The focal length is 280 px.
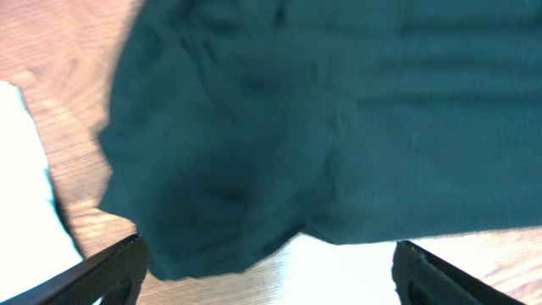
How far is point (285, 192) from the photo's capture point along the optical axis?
239 millimetres

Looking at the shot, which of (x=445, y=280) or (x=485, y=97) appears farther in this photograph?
(x=485, y=97)

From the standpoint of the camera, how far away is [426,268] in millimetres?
76

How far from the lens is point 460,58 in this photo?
0.225m

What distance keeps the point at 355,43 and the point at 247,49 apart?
0.089 metres

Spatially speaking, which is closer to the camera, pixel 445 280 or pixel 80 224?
pixel 445 280

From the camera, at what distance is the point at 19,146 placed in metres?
0.235

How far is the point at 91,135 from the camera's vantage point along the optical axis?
23.9 cm

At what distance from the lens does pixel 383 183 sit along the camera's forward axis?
0.239m

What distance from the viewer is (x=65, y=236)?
0.237m

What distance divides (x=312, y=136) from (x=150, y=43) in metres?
0.158

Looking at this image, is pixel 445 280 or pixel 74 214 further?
pixel 74 214

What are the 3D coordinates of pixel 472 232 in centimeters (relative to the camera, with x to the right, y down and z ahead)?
(17.7, 7.0, 24.1)

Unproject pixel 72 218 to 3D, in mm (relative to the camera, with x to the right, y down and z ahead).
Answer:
(-181, 59, 247)

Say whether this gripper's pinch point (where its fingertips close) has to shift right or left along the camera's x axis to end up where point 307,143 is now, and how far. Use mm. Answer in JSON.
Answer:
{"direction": "right", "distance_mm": 31}

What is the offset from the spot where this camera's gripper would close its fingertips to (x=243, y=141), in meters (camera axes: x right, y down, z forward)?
(-0.023, -0.043, 0.139)

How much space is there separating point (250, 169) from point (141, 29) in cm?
14.9

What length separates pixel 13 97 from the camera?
0.765 feet

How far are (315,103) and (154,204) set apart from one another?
16.4 cm

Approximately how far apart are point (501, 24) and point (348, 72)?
0.125 m

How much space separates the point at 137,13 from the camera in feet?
0.749

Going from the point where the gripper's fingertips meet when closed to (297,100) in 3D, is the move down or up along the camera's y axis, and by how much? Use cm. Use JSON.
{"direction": "up", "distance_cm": 7.8}

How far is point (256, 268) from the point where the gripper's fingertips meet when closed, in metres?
0.171

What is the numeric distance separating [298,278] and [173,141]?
16.6cm

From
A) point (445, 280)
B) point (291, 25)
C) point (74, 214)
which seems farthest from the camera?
point (74, 214)

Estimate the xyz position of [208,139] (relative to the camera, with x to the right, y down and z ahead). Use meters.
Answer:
(-0.053, -0.012, 0.232)

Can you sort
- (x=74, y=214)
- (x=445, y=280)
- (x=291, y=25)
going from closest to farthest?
(x=445, y=280)
(x=291, y=25)
(x=74, y=214)
